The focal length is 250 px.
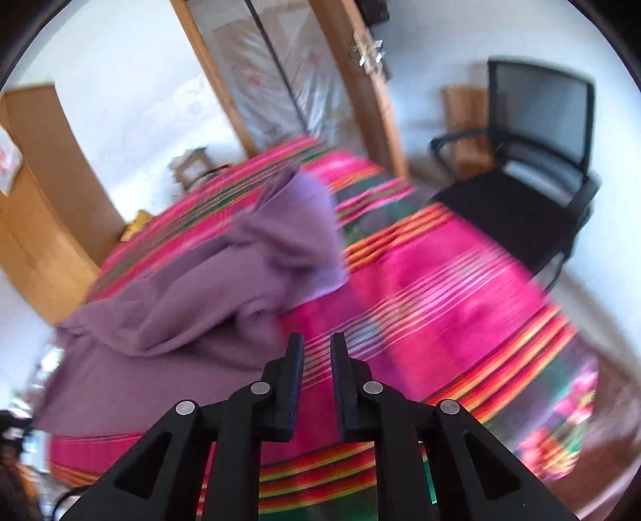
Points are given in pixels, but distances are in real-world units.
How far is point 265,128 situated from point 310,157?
4.574 feet

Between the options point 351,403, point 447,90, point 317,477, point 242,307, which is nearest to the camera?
point 351,403

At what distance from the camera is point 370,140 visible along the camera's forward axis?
61.09 inches

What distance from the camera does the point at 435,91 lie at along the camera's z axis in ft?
3.033

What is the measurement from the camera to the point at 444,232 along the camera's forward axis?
0.196 metres

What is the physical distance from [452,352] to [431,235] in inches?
4.29

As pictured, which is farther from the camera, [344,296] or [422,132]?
[422,132]

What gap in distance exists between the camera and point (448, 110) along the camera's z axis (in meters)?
0.879

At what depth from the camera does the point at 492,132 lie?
0.649m

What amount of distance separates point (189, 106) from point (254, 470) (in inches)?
64.30

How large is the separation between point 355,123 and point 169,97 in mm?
1380

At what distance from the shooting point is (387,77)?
916 mm

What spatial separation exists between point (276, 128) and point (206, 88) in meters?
0.631

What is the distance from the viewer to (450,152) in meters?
1.118

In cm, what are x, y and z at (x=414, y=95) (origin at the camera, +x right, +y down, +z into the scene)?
(54.8, -105.4, 108.8)

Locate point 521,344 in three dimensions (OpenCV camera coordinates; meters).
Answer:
(0.123, 0.042, 0.109)

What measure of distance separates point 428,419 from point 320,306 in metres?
0.128

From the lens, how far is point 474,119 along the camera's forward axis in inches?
30.84

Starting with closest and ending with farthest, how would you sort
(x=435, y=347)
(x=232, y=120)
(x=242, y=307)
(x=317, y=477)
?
(x=317, y=477)
(x=435, y=347)
(x=242, y=307)
(x=232, y=120)

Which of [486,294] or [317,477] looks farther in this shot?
[486,294]

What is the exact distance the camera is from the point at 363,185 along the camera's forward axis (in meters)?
0.299

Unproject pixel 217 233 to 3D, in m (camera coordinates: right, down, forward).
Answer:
(-0.154, -0.064, 0.348)

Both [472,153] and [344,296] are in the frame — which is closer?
[344,296]
